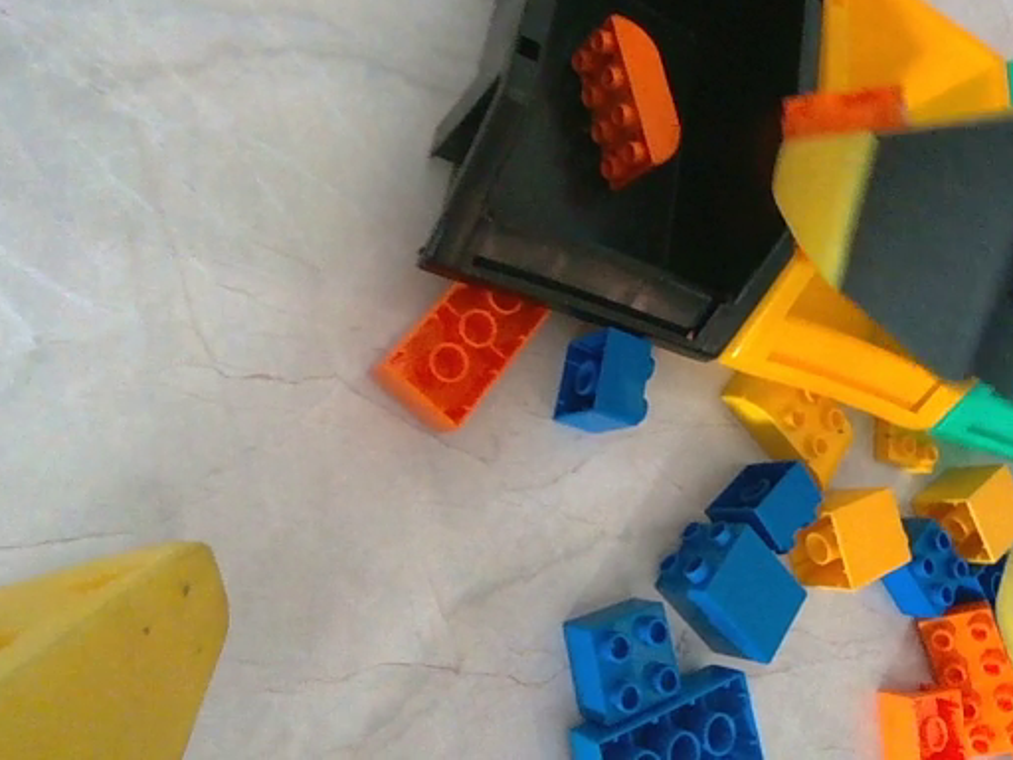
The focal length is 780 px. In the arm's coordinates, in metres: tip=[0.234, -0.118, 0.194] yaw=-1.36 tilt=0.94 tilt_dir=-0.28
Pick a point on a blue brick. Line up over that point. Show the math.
Blue brick: at (727, 582)
Spot straight below the gripper: (293, 569)
Error right in the picture ≈ 0.141 m
Error up in the picture ≈ -0.006 m
Picture right, in the arm's axes = (cos(yaw), sin(yaw)) = (cos(-1.36), sin(-1.36)) = (0.209, -0.978)
Picture up, in the arm's axes = (-sin(yaw), cos(yaw)) = (0.978, 0.209)
Move = error right · picture right + error up · picture up = 0.141 · (0.209, -0.978) + (-0.006) · (0.978, 0.209) = (0.024, -0.139) m
Goal = tip + move = (0.234, -0.118) + (0.024, -0.139) = (0.258, -0.257) m
Distance to move = √(0.024² + (-0.139)²) = 0.141 m
Already lined up (within 0.02 m)? 0.141 ≥ 0.02, so no
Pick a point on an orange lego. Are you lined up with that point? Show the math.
Orange lego: at (467, 339)
Spot straight below the gripper: (293, 569)
Error right in the picture ≈ 0.042 m
Error up in the picture ≈ 0.073 m
Picture right, in the arm's axes = (cos(yaw), sin(yaw)) = (cos(-1.36), sin(-1.36)) = (0.209, -0.978)
Picture up, in the arm's axes = (-sin(yaw), cos(yaw)) = (0.978, 0.209)
Move = error right · picture right + error up · picture up = 0.042 · (0.209, -0.978) + 0.073 · (0.978, 0.209) = (0.080, -0.026) m
Goal = tip + move = (0.234, -0.118) + (0.080, -0.026) = (0.314, -0.144) m
Distance to move = √(0.080² + (-0.026)²) = 0.084 m
Lined up (within 0.02 m)? 0.084 ≥ 0.02, so no
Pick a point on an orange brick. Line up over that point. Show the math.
Orange brick: at (964, 646)
Spot straight below the gripper: (293, 569)
Error right in the picture ≈ 0.285 m
Error up in the picture ≈ -0.036 m
Picture right, in the arm's axes = (cos(yaw), sin(yaw)) = (cos(-1.36), sin(-1.36)) = (0.209, -0.978)
Picture up, in the arm's axes = (-sin(yaw), cos(yaw)) = (0.978, 0.209)
Move = error right · picture right + error up · picture up = 0.285 · (0.209, -0.978) + (-0.036) · (0.978, 0.209) = (0.024, -0.286) m
Goal = tip + move = (0.234, -0.118) + (0.024, -0.286) = (0.258, -0.404) m
Distance to move = √(0.024² + (-0.286)²) = 0.287 m
Already lined up (within 0.02 m)? 0.287 ≥ 0.02, so no
